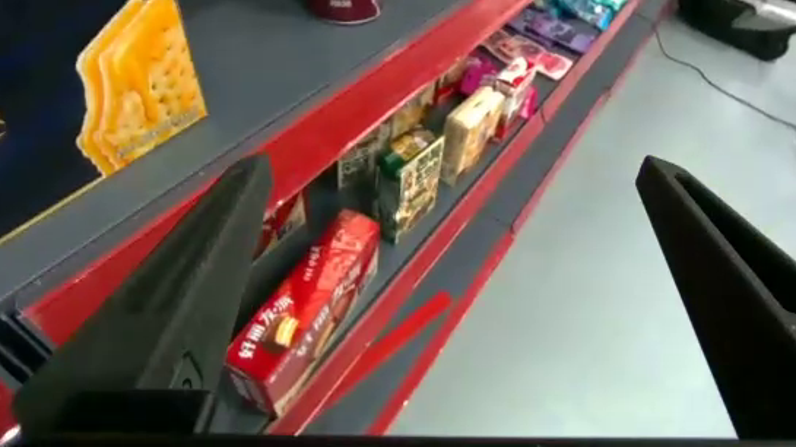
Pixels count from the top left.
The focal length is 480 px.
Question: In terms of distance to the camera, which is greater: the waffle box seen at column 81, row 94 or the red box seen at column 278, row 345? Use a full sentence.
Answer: Between the waffle box seen at column 81, row 94 and the red box seen at column 278, row 345, the more distant from the lens is the red box.

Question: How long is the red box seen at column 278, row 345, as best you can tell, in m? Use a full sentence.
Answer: The physical length of the red box seen at column 278, row 345 comes to roughly 0.237 metres.

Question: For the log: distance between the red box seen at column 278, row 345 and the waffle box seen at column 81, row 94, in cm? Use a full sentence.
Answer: The distance from the red box seen at column 278, row 345 to the waffle box seen at column 81, row 94 is 34.5 centimetres.

